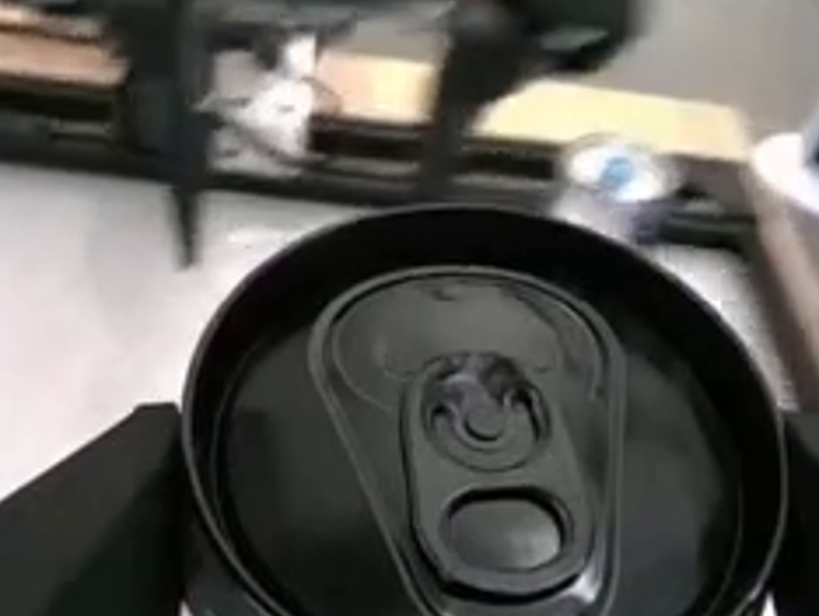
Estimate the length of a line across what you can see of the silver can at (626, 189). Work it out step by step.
Real size ≈ 5.2 cm
Edge pixels: (561, 167), (670, 205)
Size in the image = √((670 - 561)² + (205 - 167)²) = 115 px
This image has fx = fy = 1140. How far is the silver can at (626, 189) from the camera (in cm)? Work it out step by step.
Depth = focal length × real size / size in the image = 1140 × 5.2 / 115 = 51.5 cm
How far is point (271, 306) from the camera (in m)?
0.109
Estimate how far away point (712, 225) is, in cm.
71.4
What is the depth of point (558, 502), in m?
0.096
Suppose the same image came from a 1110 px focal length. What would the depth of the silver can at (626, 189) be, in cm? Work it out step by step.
Depth = focal length × real size / size in the image = 1110 × 5.2 / 115 = 50.2 cm
